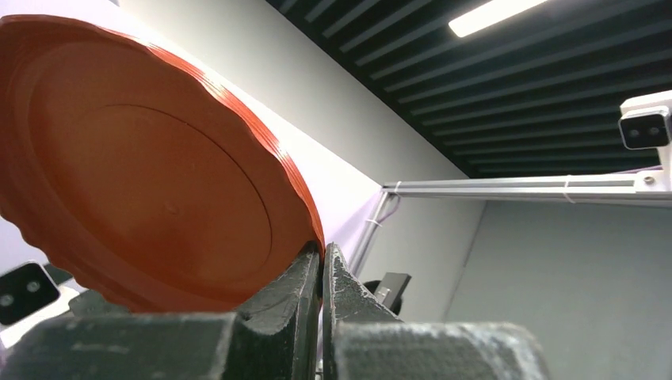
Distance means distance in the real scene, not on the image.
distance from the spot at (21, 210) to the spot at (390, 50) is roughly 2.24 metres
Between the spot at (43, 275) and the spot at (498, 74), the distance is 2.24 metres.
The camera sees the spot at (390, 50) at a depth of 2.15 metres.
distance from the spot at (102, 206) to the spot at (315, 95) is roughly 2.29 metres
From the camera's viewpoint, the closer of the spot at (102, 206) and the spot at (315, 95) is the spot at (102, 206).
